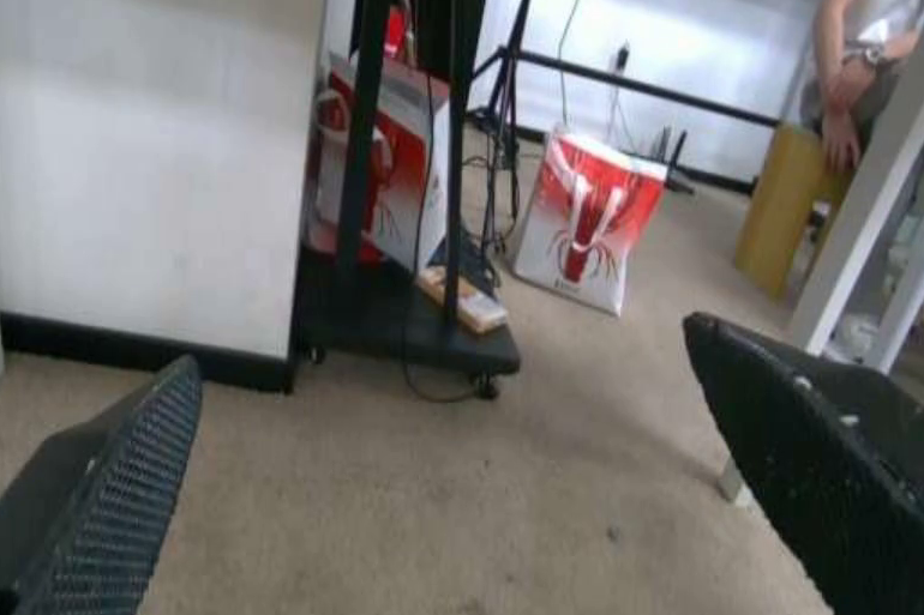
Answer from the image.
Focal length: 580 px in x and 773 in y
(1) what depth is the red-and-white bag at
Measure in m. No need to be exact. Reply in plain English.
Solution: The depth at the red-and-white bag is 1.4 meters.
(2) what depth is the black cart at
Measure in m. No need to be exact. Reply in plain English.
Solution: The depth at the black cart is 1.1 meters.
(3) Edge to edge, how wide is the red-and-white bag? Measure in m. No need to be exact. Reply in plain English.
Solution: The estimated width of the red-and-white bag is 0.3 meters.
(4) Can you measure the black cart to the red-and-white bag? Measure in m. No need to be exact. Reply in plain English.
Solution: Going straight from the black cart to the red-and-white bag covers 0.6 meters.
